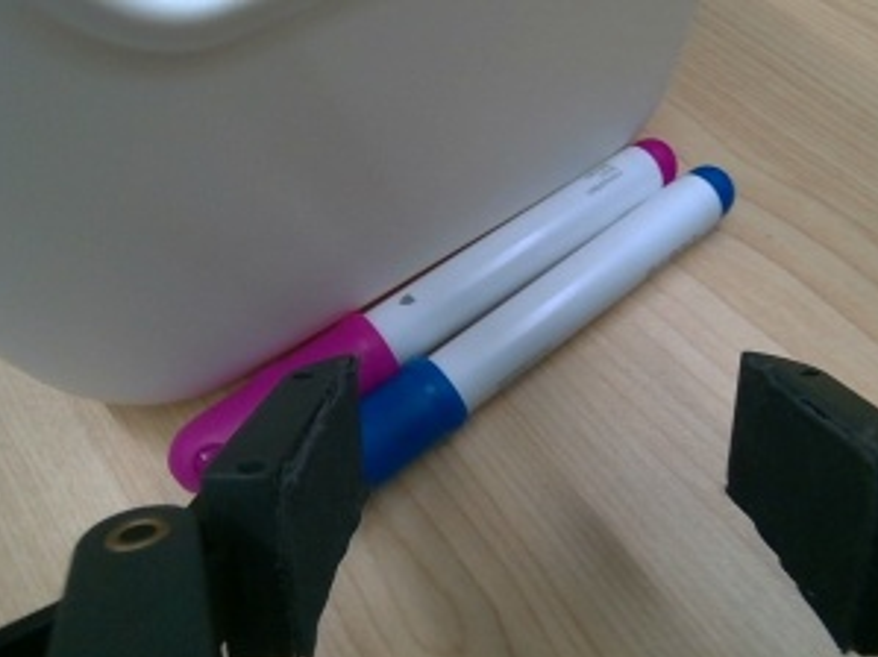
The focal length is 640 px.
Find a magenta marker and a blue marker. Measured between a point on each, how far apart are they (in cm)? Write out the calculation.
Magenta marker: pixel (392, 332), depth ≈ 13.1 cm
Blue marker: pixel (418, 409), depth ≈ 12.5 cm
Offset across the image ≈ 1.6 cm
Depth offset = 13.1 - 12.5 = 0.6 cm
Distance = sqrt(offset across the image^2 + depth offset^2) = sqrt(1.6^2 + 0.6^2) = 1.7 cm
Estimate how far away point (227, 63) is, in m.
0.072
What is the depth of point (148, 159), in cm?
7.6
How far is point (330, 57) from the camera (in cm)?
8.0
